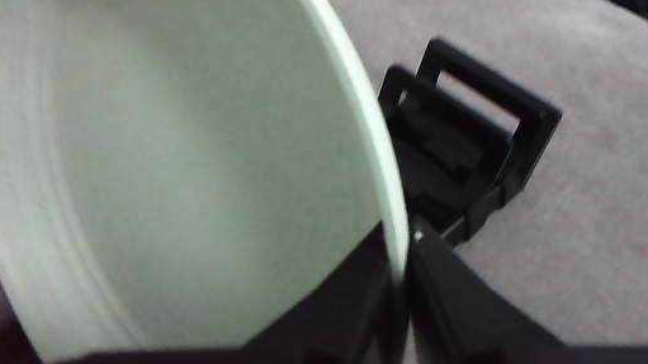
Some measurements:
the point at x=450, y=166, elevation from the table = 3 cm.
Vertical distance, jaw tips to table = 19 cm.
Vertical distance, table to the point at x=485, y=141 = 6 cm.
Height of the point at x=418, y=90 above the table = 7 cm.
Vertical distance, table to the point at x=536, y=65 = 0 cm.
